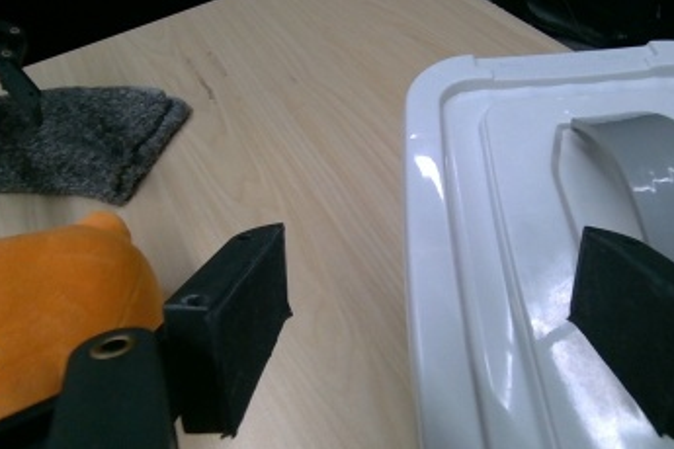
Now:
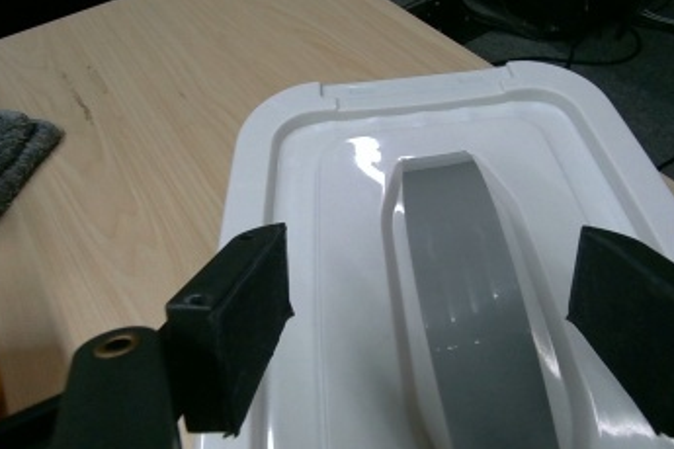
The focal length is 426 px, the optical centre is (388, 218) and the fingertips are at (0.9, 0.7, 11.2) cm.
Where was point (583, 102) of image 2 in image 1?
out of view
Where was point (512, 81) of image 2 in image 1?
[657, 58]
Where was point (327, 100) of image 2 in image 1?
[482, 70]
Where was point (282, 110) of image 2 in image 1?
[444, 77]
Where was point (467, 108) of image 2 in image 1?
[613, 81]
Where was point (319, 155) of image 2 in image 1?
[480, 117]
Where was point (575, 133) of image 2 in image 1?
out of view
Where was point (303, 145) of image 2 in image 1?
[463, 108]
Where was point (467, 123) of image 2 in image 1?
[616, 94]
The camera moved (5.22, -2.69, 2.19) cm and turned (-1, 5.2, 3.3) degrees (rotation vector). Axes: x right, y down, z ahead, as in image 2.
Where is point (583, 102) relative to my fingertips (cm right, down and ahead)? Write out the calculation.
Match in image 1: out of view, so can't triangulate
Estimated depth ≈ 19.1 cm
Right of the camera = (x − centre x) × depth ÷ focal length = (583 − 388) × 19.1 ÷ 426 = 8.7 cm
Down from the camera = (y − centre y) × depth ÷ focal length = (102 − 218) × 19.1 ÷ 426 = -5.2 cm
Offset = (right, down, depth) − fingertips = (8.7, -5.2, 19.1) − (0.9, 0.7, 11.2) = (7.8, -5.9, 7.9) cm
Between the fingers? no
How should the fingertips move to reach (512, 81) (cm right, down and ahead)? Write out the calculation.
Match in image 1: (657, 58)
Lens distortion: small
Corrected for the turn = (657, 58) rotated by (1, -5.2, -3.3) degrees = (598, 44)
Shift in x = 598 − 512 = 86 px
Pixels from centre = 598 − 388 = 210 px
Depth = (focal length × move right − pixels from centre × move ahead) ÷ shift = (426 × 5.22 − 210 × 2.19) ÷ 86 = (2223.72 − 459.9) ÷ 86 = 1763.82 ÷ 86 = 20.5 cm
Right of the camera = (x − centre x) × depth ÷ focal length = (512 − 388) × 20.5 ÷ 426 = 6.0 cm
Down from the camera = (y − centre y) × depth ÷ focal length = (81 − 218) × 20.5 ÷ 426 = -6.6 cm
Offset = (right, down, depth) − fingertips = (6.0, -6.6, 20.5) − (0.9, 0.7, 11.2) = (5.1, -7.3, 9.3) cm
Between the fingers? no
